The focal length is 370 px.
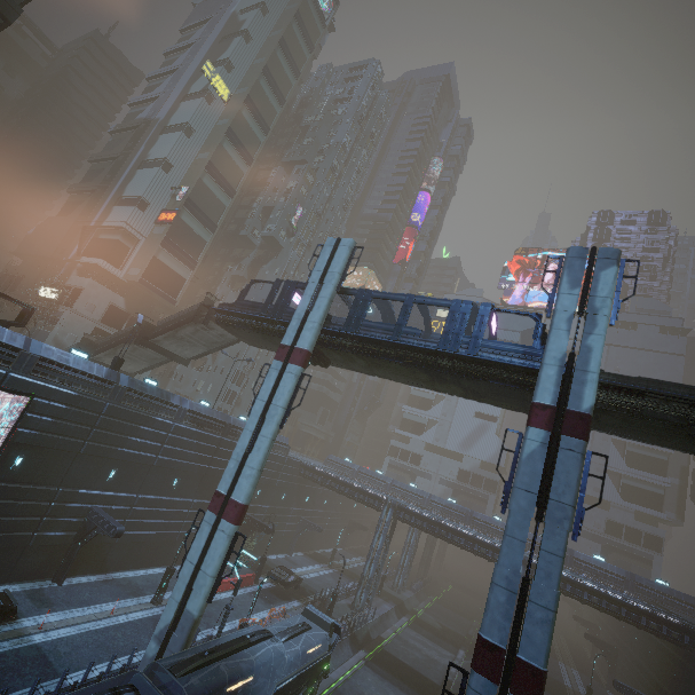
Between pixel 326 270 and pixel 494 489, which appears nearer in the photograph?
pixel 326 270

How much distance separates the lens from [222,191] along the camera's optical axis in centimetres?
5006

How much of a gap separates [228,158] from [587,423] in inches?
2060

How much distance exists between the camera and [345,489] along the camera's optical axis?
44.4m

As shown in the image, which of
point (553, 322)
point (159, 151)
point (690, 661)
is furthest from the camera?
point (159, 151)

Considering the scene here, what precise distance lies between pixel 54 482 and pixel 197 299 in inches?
1761

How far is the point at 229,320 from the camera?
89.2ft

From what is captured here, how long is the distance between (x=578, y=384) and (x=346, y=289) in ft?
45.7

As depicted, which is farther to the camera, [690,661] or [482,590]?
[482,590]

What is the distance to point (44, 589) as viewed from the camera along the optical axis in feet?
75.2

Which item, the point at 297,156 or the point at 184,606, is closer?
the point at 184,606

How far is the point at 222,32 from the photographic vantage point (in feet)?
180

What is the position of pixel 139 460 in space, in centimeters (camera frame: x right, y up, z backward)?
(-1617, -879, -2797)

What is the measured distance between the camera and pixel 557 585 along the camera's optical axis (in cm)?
1307

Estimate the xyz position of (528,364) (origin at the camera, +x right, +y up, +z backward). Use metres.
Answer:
(8.59, -0.83, -17.66)

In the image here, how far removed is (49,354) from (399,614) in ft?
155

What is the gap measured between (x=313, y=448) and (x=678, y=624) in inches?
2340

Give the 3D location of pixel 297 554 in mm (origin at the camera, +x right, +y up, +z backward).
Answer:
(-7068, -28764, -50521)

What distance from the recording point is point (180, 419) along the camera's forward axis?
31066mm

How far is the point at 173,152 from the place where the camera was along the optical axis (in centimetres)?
4581

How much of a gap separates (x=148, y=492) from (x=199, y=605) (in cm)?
1469

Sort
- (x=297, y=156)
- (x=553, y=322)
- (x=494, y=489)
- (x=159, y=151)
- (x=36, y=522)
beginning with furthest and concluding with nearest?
1. (x=494, y=489)
2. (x=297, y=156)
3. (x=159, y=151)
4. (x=36, y=522)
5. (x=553, y=322)

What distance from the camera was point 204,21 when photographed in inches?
2395
